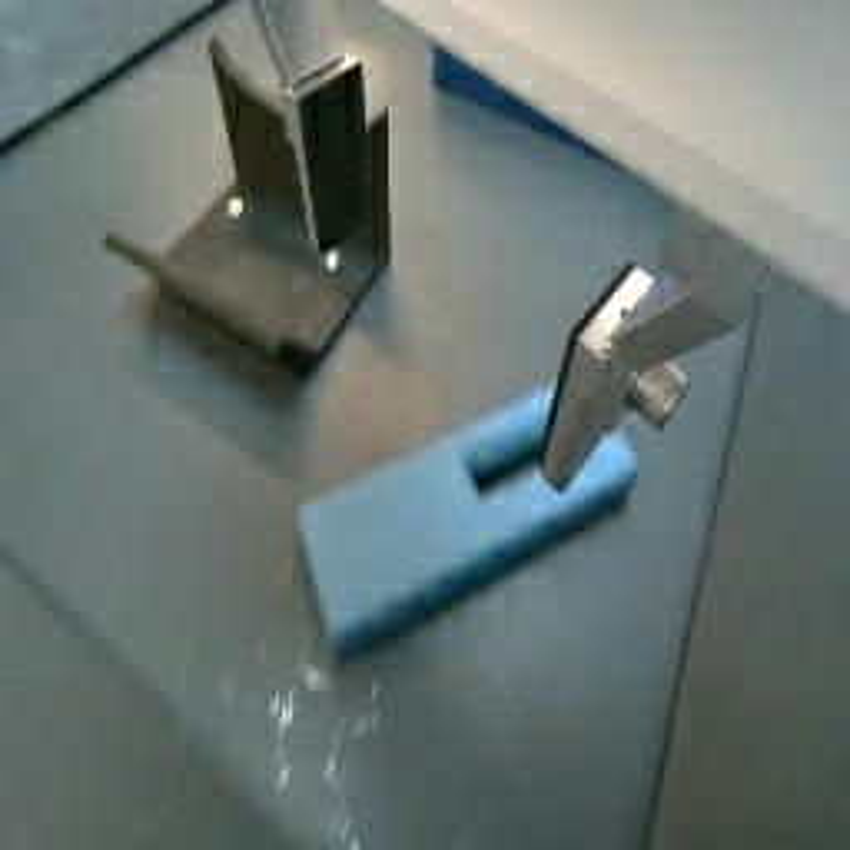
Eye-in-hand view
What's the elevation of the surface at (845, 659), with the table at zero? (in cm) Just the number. 4.7
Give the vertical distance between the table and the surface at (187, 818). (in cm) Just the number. 2.2
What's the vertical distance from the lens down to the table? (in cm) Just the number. 21.7
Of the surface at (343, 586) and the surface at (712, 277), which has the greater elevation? surface at (712, 277)
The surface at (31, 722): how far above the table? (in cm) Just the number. 3.1
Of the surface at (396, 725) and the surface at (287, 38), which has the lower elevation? surface at (396, 725)
